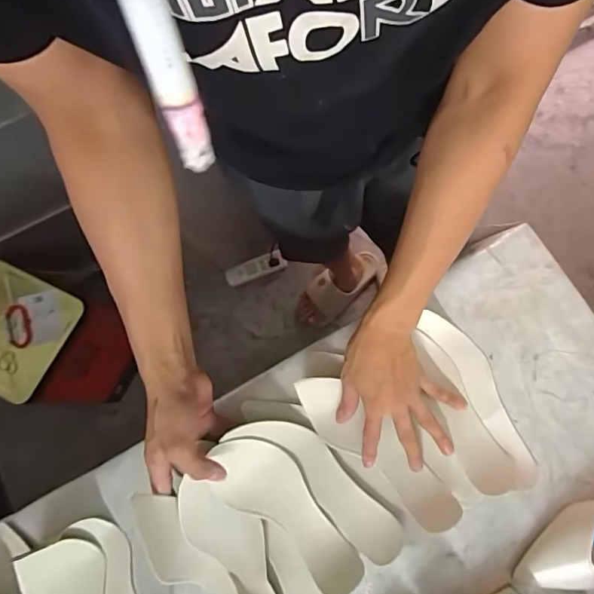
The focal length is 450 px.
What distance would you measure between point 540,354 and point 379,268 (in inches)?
30.30

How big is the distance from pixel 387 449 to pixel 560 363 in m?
0.226

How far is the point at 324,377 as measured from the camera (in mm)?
509

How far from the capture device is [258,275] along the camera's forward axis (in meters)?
1.293

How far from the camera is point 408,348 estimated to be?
45.2cm

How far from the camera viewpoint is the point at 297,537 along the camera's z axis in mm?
486

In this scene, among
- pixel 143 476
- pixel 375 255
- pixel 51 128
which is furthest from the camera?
pixel 375 255

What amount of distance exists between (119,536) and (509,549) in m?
0.424

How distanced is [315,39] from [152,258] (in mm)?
244

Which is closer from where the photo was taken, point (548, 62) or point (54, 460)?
point (548, 62)

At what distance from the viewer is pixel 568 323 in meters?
0.490

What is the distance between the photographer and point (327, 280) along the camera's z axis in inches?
48.17

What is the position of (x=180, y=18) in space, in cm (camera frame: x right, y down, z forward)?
(-5.2, -13.3, 23.2)

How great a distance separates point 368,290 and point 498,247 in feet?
2.367

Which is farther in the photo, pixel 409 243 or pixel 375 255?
pixel 375 255

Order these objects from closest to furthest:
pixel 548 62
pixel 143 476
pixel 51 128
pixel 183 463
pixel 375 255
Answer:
pixel 548 62 → pixel 51 128 → pixel 183 463 → pixel 143 476 → pixel 375 255

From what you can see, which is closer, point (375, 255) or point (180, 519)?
point (180, 519)

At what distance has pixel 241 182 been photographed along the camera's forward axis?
133.0 centimetres

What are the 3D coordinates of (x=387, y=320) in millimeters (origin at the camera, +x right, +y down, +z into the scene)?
(91, 23, 423)

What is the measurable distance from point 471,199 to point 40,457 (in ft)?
4.522

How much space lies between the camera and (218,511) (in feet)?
1.585

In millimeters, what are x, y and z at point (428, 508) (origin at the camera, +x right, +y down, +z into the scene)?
(145, 227, 461)

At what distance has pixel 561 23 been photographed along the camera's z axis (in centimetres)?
26.2
